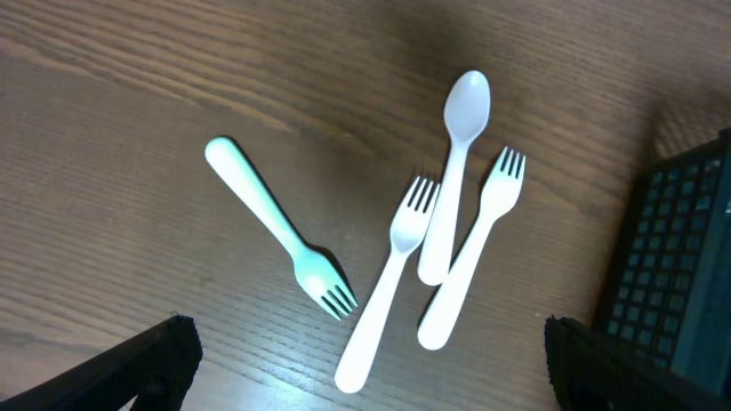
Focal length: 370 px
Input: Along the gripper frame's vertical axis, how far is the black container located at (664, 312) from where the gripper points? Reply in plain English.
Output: Shift 3.0 in down.
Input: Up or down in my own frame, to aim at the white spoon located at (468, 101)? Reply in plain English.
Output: Shift up.
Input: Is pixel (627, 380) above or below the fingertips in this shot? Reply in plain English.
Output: Pixel (627, 380) appears below the fingertips in the shot.
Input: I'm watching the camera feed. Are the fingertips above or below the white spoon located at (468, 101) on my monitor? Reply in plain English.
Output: The fingertips appear below the white spoon located at (468, 101) in the photo.
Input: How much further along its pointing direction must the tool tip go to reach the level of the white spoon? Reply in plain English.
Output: That'd be 8.1 in.
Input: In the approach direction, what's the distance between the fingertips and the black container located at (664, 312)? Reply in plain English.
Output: 3.7 in ahead.
